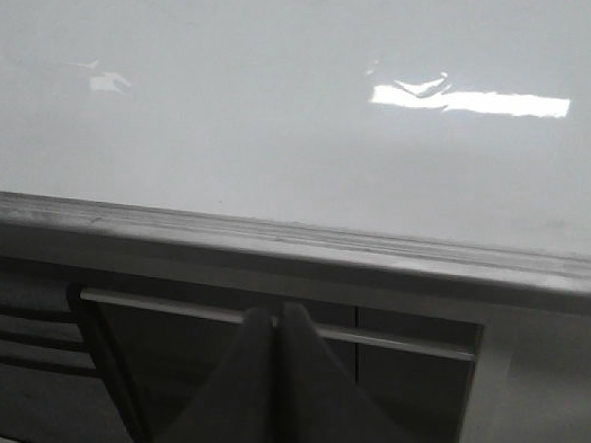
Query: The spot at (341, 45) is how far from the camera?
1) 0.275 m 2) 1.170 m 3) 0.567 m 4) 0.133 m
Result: 1
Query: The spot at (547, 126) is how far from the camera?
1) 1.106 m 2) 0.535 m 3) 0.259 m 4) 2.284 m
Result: 3
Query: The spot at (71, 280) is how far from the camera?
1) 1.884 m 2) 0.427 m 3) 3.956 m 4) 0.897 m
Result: 2
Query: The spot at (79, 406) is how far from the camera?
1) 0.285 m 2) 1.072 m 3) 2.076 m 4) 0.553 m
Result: 4
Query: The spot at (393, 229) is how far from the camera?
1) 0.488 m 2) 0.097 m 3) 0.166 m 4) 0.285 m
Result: 4
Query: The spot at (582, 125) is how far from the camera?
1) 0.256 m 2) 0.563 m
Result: 1
